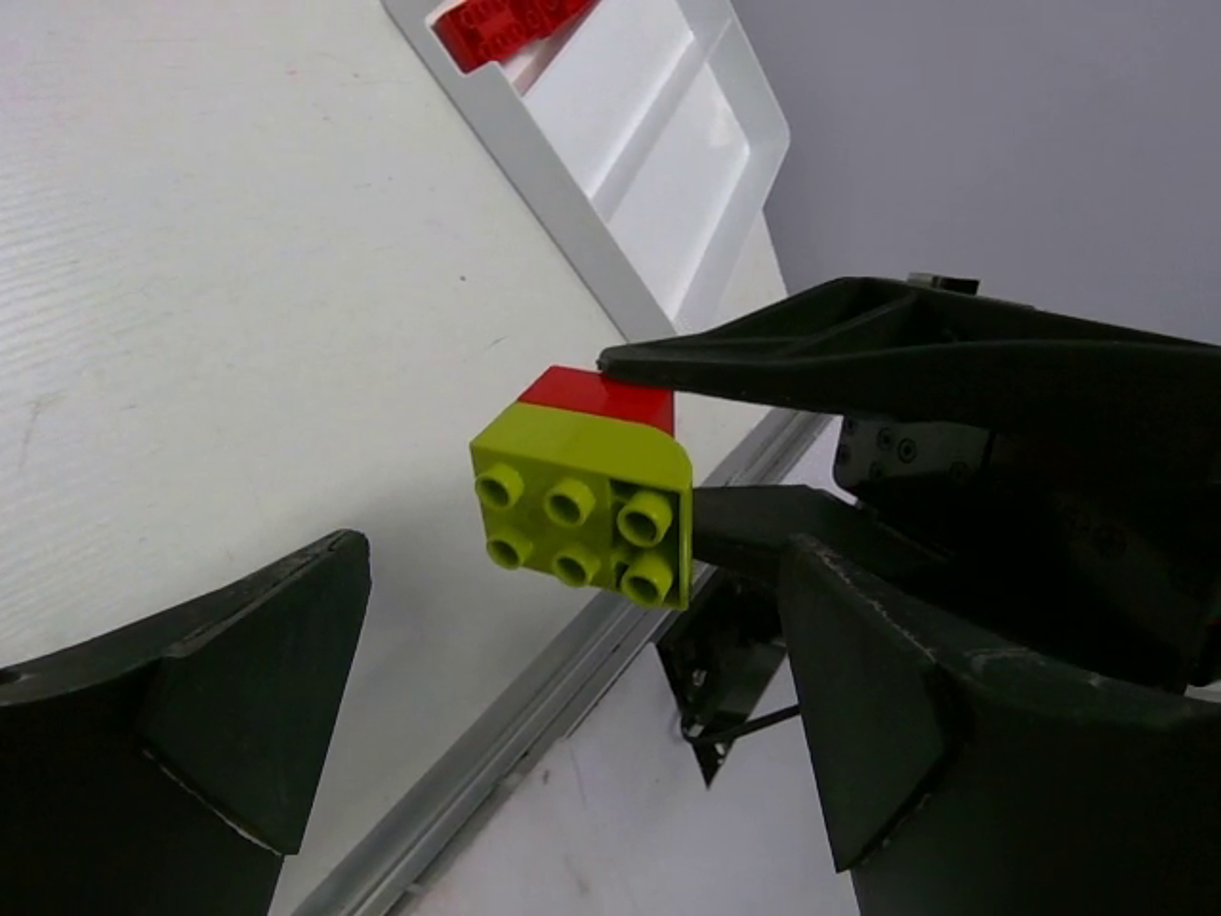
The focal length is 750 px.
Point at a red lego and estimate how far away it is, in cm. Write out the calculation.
Position in the image: (569, 390)
Endpoints: (535, 382), (675, 412)
Size in the image = sqrt((675 - 535)^2 + (412 - 382)^2) = 143 px
Actual size: about 3.3 cm
Distance = focal length * actual size / size in the image = 750 * 3.3 / 143 = 17.3 cm
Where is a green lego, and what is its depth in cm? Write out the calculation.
Position in the image: (582, 495)
Endpoints: (476, 486), (689, 521)
Size in the image = sqrt((689 - 476)^2 + (521 - 486)^2) = 216 px
Actual size: about 4.4 cm
Distance = focal length * actual size / size in the image = 750 * 4.4 / 216 = 15.3 cm
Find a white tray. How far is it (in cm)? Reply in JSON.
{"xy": [638, 128], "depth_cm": 49.6}
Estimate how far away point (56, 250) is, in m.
0.25
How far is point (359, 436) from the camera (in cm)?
32.8
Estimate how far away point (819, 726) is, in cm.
12.1
